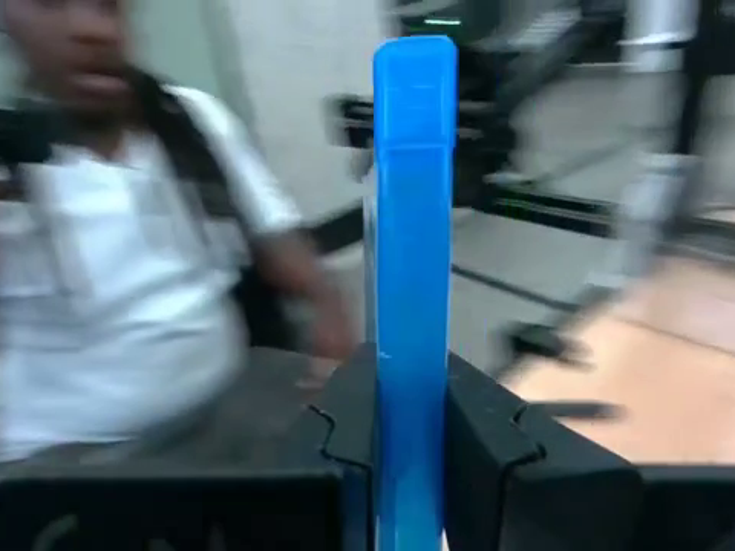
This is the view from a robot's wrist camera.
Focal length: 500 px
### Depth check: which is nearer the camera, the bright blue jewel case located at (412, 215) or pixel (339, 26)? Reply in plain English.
Between pixel (339, 26) and the bright blue jewel case located at (412, 215), the nearer to the camera turns out to be the bright blue jewel case located at (412, 215).

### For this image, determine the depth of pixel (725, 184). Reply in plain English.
Pixel (725, 184) is at a depth of 50.6 cm.

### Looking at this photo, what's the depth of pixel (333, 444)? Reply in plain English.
Pixel (333, 444) sits 6.3 cm from the camera.

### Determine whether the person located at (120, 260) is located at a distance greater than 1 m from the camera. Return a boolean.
False

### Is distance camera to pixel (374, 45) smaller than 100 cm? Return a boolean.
False

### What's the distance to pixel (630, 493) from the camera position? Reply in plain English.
Relative to the camera, pixel (630, 493) sits at a depth of 3.8 cm.

